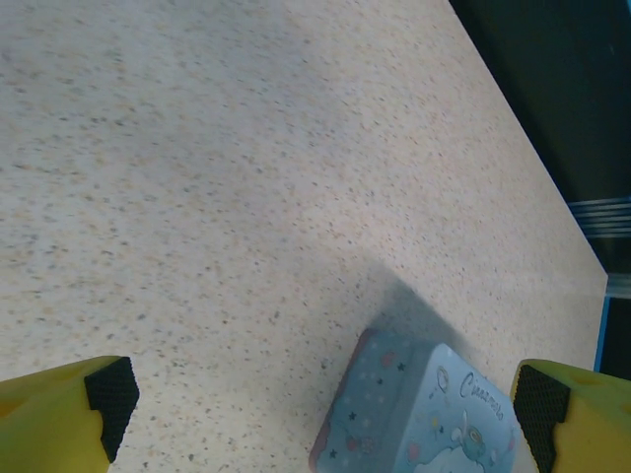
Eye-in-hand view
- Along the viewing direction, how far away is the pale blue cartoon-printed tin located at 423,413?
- 26.9 centimeters
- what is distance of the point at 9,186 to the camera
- 18.8 centimeters
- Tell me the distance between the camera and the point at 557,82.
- 50.3 centimeters
